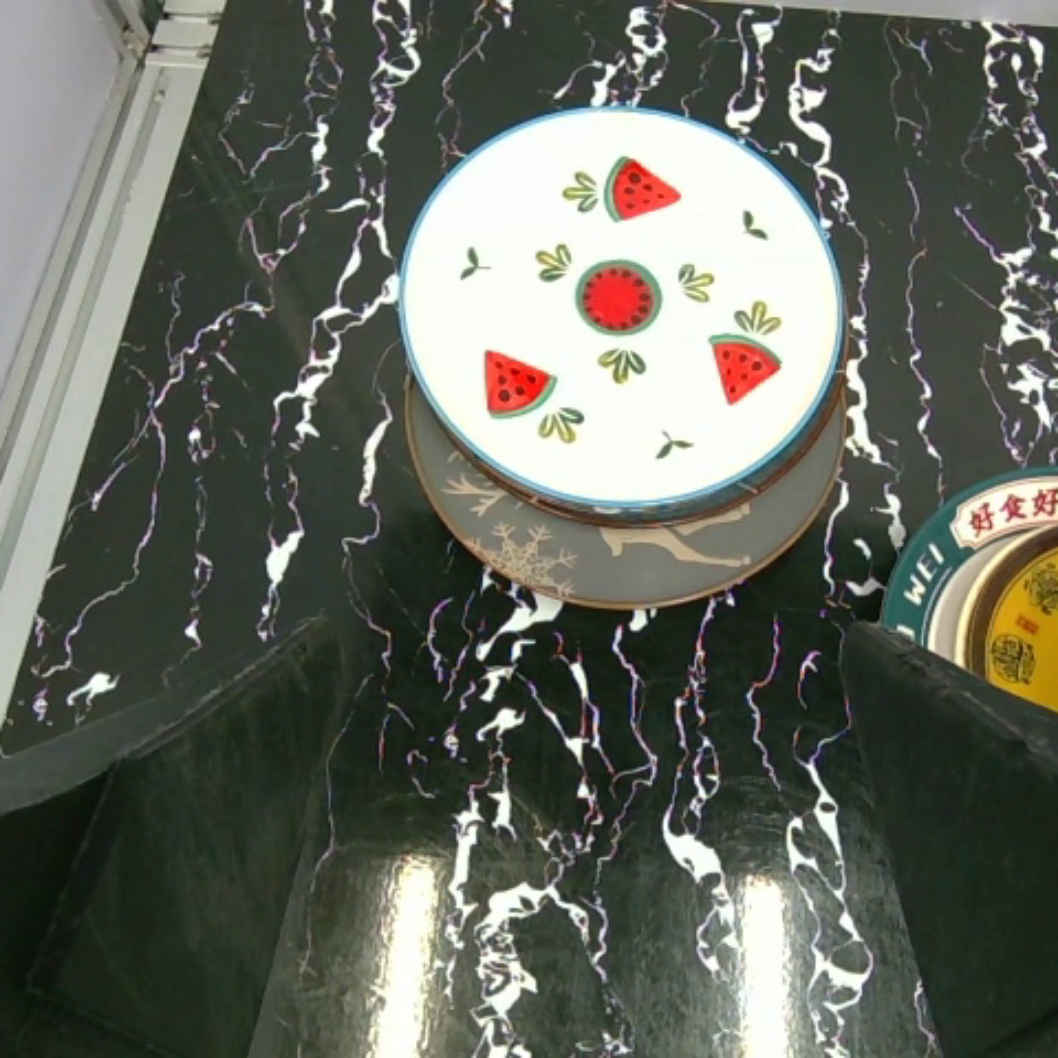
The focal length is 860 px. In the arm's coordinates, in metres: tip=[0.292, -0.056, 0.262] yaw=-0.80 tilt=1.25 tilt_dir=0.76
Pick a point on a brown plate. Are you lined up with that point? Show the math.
Brown plate: at (607, 552)
Spot straight below the gripper: (586, 792)
Offset right in the image ≈ 0.008 m
Offset up in the image ≈ 0.105 m
Image right, in the arm's axes = (cos(yaw), sin(yaw)) = (cos(-0.80), sin(-0.80)) = (0.697, -0.717)
Image up, in the arm's axes = (-sin(yaw), cos(yaw)) = (0.717, 0.697)
Move = offset right × image right + offset up × image up = 0.008 × (0.697, -0.717) + 0.105 × (0.717, 0.697) = (0.081, 0.067) m
New position = tip + move = (0.292, -0.056) + (0.081, 0.067) = (0.373, 0.011) m
Distance to move = √(0.081² + 0.067²) = 0.105 m
Lined up (within 0.02 m)? 0.105 ≥ 0.02, so no
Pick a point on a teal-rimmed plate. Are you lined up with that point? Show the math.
Teal-rimmed plate: at (933, 578)
Spot straight below the gripper: (586, 792)
Offset right in the image ≈ 0.163 m
Offset up in the image ≈ 0.097 m
Image right, in the arm's axes = (cos(yaw), sin(yaw)) = (cos(-0.80), sin(-0.80)) = (0.697, -0.717)
Image up, in the arm's axes = (-sin(yaw), cos(yaw)) = (0.717, 0.697)
Move = offset right × image right + offset up × image up = 0.163 × (0.697, -0.717) + 0.097 × (0.717, 0.697) = (0.183, -0.049) m
New position = tip + move = (0.292, -0.056) + (0.183, -0.049) = (0.475, -0.105) m
Distance to move = √(0.183² + (-0.049)²) = 0.189 m
Lined up (within 0.02 m)? 0.189 ≥ 0.02, so no
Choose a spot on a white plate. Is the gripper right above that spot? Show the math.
White plate: at (622, 298)
Spot straight below the gripper: (586, 792)
Offset right in the image ≈ 0.013 m
Offset up in the image ≈ 0.222 m
Image right, in the arm's axes = (cos(yaw), sin(yaw)) = (cos(-0.80), sin(-0.80)) = (0.697, -0.717)
Image up, in the arm's axes = (-sin(yaw), cos(yaw)) = (0.717, 0.697)
Move = offset right × image right + offset up × image up = 0.013 × (0.697, -0.717) + 0.222 × (0.717, 0.697) = (0.168, 0.145) m
New position = tip + move = (0.292, -0.056) + (0.168, 0.145) = (0.460, 0.089) m
Distance to move = √(0.168² + 0.145²) = 0.222 m
Lined up (within 0.02 m)? 0.222 ≥ 0.02, so no
